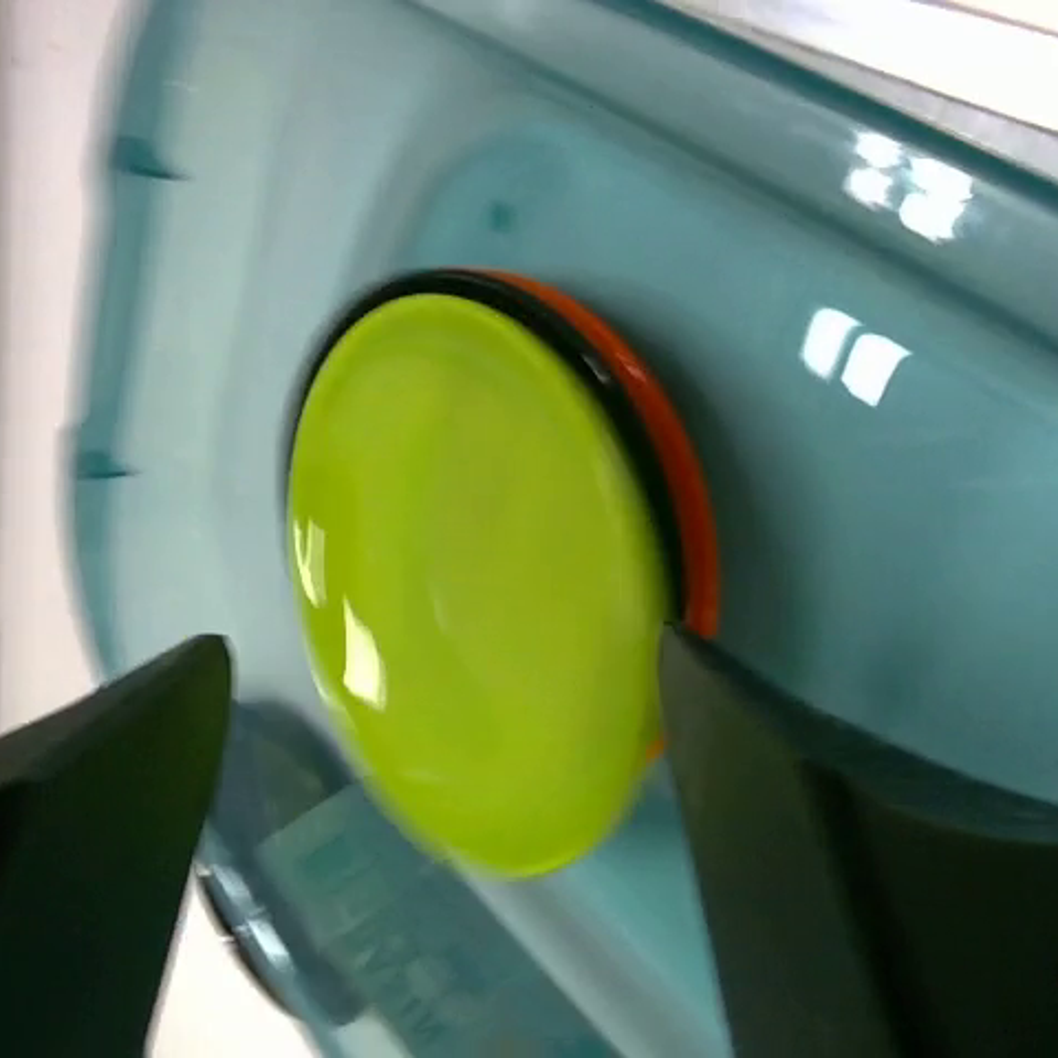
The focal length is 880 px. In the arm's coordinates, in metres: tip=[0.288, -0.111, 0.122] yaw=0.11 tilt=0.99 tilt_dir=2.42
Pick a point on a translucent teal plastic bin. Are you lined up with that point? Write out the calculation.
Translucent teal plastic bin: at (907, 340)
Where the gripper would land if lowered vertically: (617, 591)
Error right in the picture: about 0.038 m
Error up in the picture: about 0.050 m
Picture right, in the arm's axes = (cos(yaw), sin(yaw)) = (cos(0.11), sin(0.11)) = (0.994, 0.110)
Picture up, in the arm's axes = (-sin(yaw), cos(yaw)) = (-0.110, 0.994)
Move = error right * picture right + error up * picture up = 0.038 * (0.994, 0.110) + 0.050 * (-0.110, 0.994) = (0.032, 0.054) m
Target = tip + move = (0.288, -0.111) + (0.032, 0.054) = (0.320, -0.057) m
Distance to move = sqrt(0.032^2 + 0.054^2) = 0.063 m
Lined up (within 0.02 m)? 0.063 >= 0.02, so no
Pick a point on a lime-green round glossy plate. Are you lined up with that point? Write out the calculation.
Lime-green round glossy plate: at (477, 549)
Where the gripper would land if lowered vertically: (617, 591)
Error right in the picture: about -0.047 m
Error up in the picture: about 0.001 m
Picture right, in the arm's axes = (cos(yaw), sin(yaw)) = (cos(0.11), sin(0.11)) = (0.994, 0.110)
Picture up, in the arm's axes = (-sin(yaw), cos(yaw)) = (-0.110, 0.994)
Move = error right * picture right + error up * picture up = -0.047 * (0.994, 0.110) + 0.001 * (-0.110, 0.994) = (-0.047, -0.004) m
Target = tip + move = (0.288, -0.111) + (-0.047, -0.004) = (0.241, -0.115) m
Distance to move = sqrt((-0.047)^2 + (-0.004)^2) = 0.047 m
Lined up (within 0.02 m)? 0.047 >= 0.02, so no
